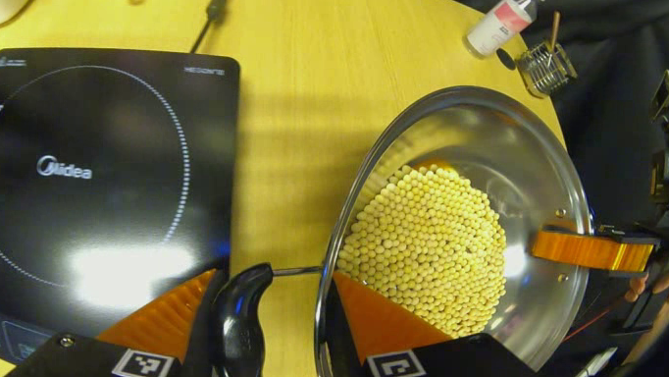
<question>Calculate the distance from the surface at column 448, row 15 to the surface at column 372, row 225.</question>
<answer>504 mm</answer>
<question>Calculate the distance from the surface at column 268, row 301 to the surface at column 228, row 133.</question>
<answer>165 mm</answer>
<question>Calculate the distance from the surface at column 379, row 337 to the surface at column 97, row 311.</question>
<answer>182 mm</answer>
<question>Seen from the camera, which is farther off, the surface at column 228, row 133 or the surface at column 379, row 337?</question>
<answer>The surface at column 228, row 133</answer>
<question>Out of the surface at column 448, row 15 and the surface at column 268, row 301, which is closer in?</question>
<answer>The surface at column 268, row 301</answer>
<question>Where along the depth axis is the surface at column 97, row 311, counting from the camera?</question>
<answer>152 mm</answer>
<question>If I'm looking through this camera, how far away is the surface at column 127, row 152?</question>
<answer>184 mm</answer>
